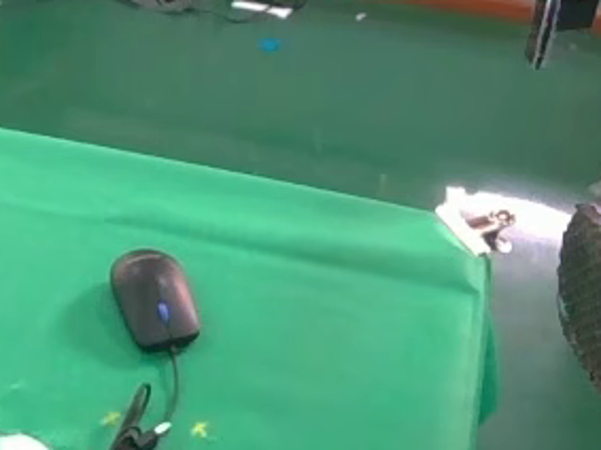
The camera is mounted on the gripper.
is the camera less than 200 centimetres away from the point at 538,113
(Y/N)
N
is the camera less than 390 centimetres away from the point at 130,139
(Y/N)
Y
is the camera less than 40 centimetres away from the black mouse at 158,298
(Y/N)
N
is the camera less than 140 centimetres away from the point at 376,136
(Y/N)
N
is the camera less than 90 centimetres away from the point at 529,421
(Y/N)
N
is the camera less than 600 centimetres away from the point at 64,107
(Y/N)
Y
